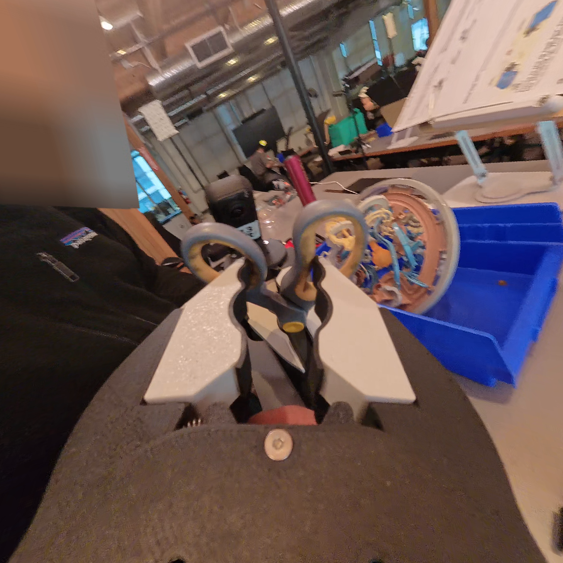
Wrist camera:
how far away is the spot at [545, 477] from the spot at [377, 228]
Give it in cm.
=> Approximately 28.4 centimetres.
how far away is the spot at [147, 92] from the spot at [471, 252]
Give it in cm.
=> Approximately 618.5 centimetres.
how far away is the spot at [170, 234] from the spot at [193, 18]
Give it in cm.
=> Approximately 389.2 centimetres.
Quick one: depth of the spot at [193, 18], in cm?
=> Approximately 383.7 centimetres.
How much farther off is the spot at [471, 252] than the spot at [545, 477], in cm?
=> Approximately 16.9 centimetres.
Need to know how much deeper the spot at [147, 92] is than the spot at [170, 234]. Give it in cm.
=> Approximately 180.3 centimetres.
